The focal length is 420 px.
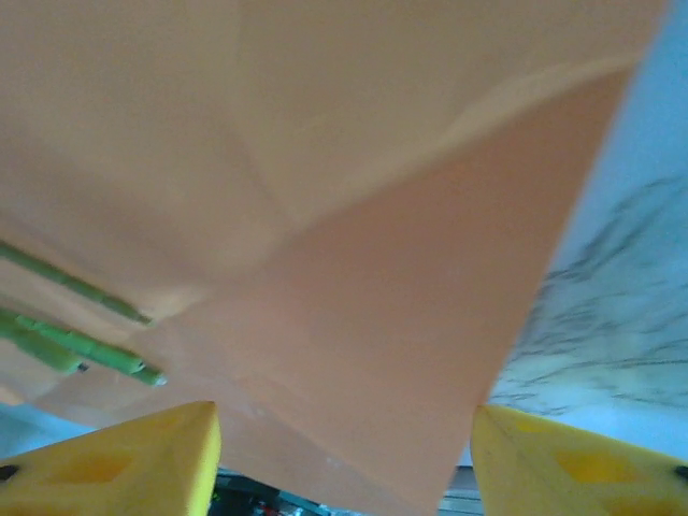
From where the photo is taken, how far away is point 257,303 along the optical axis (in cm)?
10.3

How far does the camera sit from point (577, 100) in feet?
0.148

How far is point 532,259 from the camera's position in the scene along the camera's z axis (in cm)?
6.5

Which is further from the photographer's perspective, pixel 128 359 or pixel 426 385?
pixel 128 359

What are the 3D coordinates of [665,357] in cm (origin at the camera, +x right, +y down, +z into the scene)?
(5.9, 1.7, 7.6)

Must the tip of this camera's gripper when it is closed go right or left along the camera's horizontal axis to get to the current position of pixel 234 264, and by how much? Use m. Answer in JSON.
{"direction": "left", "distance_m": 0.024}

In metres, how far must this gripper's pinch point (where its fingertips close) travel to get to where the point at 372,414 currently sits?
0.043

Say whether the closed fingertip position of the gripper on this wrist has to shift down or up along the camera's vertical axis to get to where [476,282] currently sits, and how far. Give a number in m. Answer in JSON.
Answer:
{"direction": "up", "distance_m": 0.032}

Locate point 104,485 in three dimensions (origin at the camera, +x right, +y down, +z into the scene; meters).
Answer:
(-0.034, 0.032, 0.060)

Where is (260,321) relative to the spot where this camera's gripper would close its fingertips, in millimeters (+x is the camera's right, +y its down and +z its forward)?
(-22, -20, 17)

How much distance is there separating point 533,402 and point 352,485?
5.42 inches

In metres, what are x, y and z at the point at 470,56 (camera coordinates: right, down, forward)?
(0.013, -0.022, 0.045)

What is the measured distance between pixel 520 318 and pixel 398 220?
3.1cm

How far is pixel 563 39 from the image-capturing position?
41 millimetres

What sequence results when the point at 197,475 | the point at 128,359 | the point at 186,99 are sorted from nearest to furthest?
the point at 186,99 → the point at 197,475 → the point at 128,359

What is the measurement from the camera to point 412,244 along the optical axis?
71mm

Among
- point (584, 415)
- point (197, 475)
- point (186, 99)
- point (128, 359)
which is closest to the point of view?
point (186, 99)

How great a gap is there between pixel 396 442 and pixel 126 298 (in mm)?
99

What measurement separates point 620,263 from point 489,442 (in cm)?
4.3

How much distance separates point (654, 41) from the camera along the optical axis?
3.9 cm

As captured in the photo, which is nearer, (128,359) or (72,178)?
(72,178)

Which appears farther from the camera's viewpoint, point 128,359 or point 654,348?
point 128,359

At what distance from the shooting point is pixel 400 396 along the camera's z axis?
0.117 meters

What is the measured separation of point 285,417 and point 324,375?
53 mm

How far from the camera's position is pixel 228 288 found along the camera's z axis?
0.101 metres

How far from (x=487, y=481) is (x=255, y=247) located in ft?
0.218

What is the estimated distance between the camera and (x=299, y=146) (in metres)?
0.061
